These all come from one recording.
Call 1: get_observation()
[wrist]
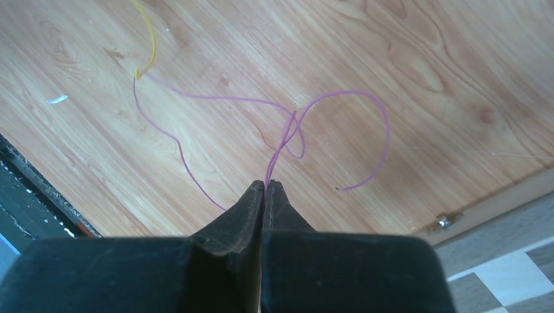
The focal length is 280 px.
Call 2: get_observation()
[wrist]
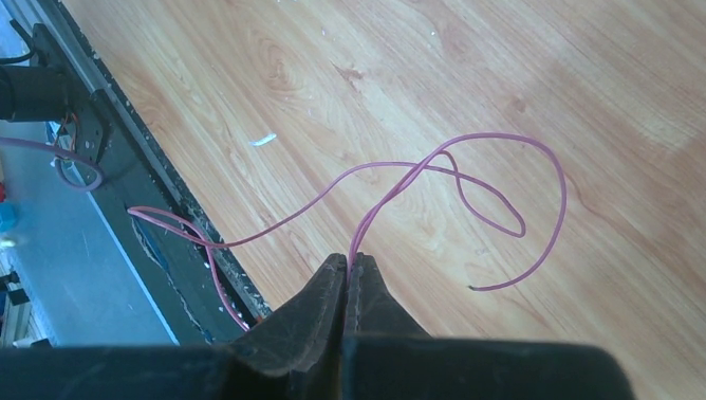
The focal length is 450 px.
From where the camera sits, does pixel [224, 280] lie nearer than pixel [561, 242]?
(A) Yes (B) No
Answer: (B)
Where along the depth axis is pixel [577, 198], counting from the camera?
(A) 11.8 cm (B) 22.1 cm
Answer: (B)
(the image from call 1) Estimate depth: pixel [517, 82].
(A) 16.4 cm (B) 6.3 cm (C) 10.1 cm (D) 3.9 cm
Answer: (A)
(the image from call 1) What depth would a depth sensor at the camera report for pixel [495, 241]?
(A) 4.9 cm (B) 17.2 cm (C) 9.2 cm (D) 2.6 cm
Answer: (B)
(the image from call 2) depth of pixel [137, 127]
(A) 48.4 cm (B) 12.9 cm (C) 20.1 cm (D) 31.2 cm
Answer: (A)
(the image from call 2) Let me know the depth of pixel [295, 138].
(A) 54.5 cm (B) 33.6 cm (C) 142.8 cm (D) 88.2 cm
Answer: (B)
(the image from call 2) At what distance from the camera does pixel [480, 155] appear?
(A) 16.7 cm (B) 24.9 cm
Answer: (B)
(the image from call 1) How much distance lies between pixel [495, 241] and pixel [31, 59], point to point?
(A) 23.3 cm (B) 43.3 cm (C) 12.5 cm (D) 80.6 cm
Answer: (B)
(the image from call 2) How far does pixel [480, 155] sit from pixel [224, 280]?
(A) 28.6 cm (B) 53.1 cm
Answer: (A)
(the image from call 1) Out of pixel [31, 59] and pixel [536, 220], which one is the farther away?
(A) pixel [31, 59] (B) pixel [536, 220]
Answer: (A)
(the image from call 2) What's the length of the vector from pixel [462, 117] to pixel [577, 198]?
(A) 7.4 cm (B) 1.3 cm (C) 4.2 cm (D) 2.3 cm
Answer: (A)
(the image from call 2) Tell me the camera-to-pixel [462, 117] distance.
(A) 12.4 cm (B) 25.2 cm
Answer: (B)
